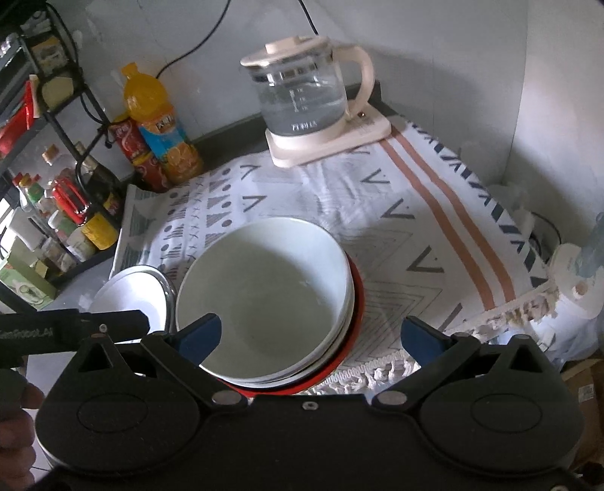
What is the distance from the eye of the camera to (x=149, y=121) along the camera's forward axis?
1.354ft

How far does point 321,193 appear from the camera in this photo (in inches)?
16.27

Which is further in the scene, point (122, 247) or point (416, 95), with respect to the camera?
point (416, 95)

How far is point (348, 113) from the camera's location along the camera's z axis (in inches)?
18.10

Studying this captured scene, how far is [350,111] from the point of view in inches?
18.14

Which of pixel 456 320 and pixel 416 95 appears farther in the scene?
pixel 416 95

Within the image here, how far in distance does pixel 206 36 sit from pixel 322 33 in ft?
0.757

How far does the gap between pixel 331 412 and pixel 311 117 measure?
433 mm

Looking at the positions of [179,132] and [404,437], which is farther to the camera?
[179,132]

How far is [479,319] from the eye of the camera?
0.261 metres

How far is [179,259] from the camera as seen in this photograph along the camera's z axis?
0.404 m

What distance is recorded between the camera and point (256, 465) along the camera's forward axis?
38 mm

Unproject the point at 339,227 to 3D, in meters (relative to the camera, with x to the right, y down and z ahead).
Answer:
(0.036, -0.031, 0.367)

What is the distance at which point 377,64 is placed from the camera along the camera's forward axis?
0.521 metres

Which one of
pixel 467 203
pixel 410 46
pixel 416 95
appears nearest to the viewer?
pixel 467 203

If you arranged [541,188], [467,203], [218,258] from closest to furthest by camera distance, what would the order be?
[218,258], [467,203], [541,188]

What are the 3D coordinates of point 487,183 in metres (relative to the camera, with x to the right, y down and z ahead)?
(0.681, -0.261, 0.909)

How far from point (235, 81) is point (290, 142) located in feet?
0.671

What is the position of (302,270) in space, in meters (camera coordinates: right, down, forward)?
(-0.009, 0.019, 0.275)

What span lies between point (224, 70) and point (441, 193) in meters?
0.467

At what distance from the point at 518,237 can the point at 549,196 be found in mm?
697

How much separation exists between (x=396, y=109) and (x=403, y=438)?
727 millimetres

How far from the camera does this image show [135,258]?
438 mm
